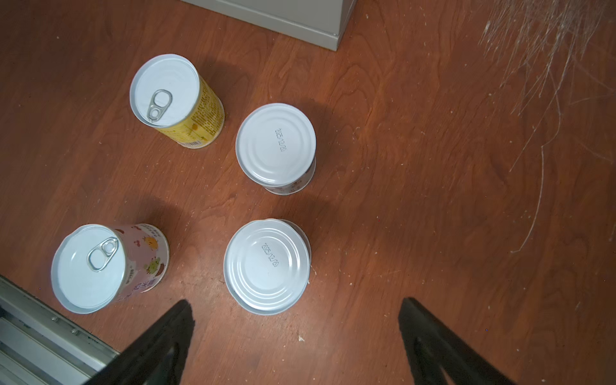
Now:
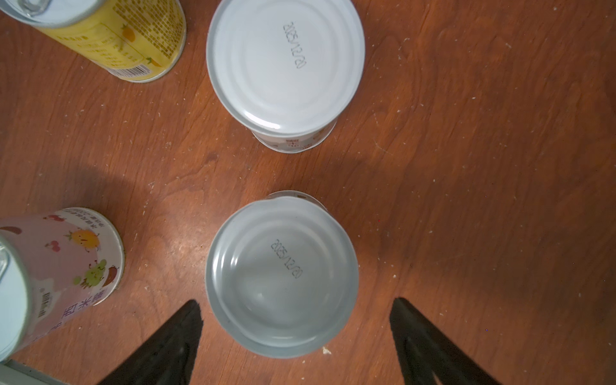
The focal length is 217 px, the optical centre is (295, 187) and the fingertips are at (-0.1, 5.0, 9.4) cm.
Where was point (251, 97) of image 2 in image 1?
[256, 165]
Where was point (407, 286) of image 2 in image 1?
[360, 291]
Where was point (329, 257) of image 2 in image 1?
[293, 254]
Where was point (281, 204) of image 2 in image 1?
[269, 222]
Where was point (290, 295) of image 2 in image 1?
[271, 276]
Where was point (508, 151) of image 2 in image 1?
[427, 200]
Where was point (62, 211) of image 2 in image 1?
[138, 225]
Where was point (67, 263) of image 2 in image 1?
[142, 255]
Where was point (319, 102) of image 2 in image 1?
[292, 168]
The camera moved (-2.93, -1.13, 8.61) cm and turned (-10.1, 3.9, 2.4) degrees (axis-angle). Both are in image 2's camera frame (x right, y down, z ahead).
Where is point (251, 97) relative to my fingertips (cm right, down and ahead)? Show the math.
In image 1: (256, 165)
Lens distortion: small, but non-square pixels can throw off triangulation
Depth by eye ≈ 10.5 cm
Right of the camera ≈ -2.1 cm
Down from the camera ≈ -4.1 cm
Offset = (right, down, depth) - fingertips = (-2.1, -4.1, 10.5) - (-0.1, 5.0, 9.4) = (-2.0, -9.1, 1.1) cm
Would the fingertips close on that exact spot? no
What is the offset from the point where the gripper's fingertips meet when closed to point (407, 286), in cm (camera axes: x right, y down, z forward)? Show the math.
In image 1: (360, 291)
Lens distortion: small
Corrected for the turn = (360, 291) rotated by (10.1, -3.9, -2.4) degrees = (344, 244)
Parallax in x = 344 - 407 = -63 px
Pixels from centre = 344 - 295 = 49 px
Depth = (focal length · move right - pixels from centre · move ahead) / parallax = (217 · (-2.93) - 49 · 8.61) / (-63) = (-635.81 - 421.89) / (-63) = -1057.7 / (-63) = 16.8 cm
Right of the camera ≈ 8.8 cm
Down from the camera ≈ 7.2 cm
Offset = (right, down, depth) - fingertips = (8.8, 7.2, 16.8) - (-0.1, 5.0, 9.4) = (8.9, 2.2, 7.4) cm
Would the fingertips close on that exact spot? no
